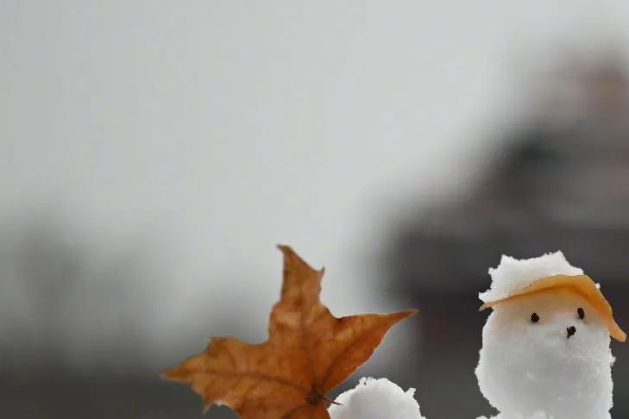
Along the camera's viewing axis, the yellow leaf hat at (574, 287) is 76.2 centimetres out.
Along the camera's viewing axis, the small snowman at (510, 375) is 76.0 centimetres out.
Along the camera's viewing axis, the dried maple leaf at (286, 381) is 72.0 centimetres out.
